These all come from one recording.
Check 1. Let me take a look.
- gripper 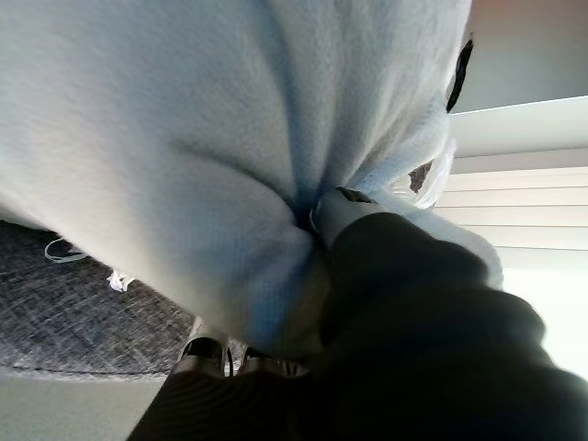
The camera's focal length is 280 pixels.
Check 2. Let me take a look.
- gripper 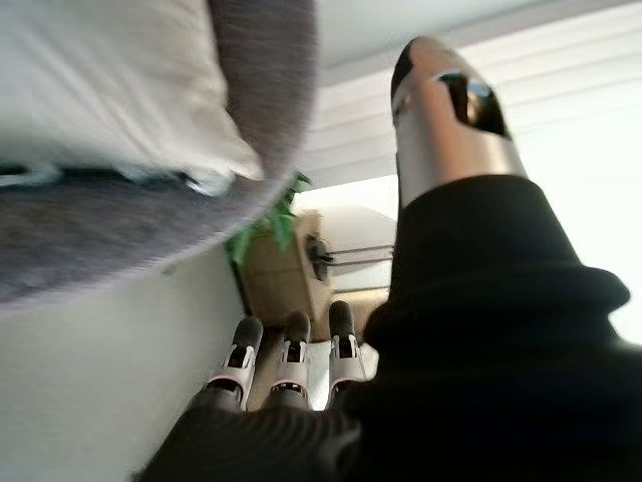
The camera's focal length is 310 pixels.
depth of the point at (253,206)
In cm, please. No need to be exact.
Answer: Approx. 37cm.
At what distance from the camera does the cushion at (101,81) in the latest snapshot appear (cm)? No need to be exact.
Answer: Approx. 23cm.
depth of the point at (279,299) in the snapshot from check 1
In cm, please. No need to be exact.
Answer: Approx. 7cm.
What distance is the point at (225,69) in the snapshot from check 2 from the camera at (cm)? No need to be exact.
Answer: Approx. 41cm.
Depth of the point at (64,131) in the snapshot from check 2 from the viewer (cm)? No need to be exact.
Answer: Approx. 23cm.
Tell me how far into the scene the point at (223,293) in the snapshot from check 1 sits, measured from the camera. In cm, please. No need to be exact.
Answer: Approx. 7cm.
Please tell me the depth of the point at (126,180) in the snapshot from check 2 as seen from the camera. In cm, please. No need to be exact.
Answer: Approx. 28cm.
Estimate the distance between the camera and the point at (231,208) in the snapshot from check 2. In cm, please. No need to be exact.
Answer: Approx. 34cm.
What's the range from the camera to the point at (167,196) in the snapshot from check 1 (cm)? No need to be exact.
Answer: Approx. 7cm.
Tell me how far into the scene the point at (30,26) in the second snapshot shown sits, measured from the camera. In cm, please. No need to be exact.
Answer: Approx. 20cm.
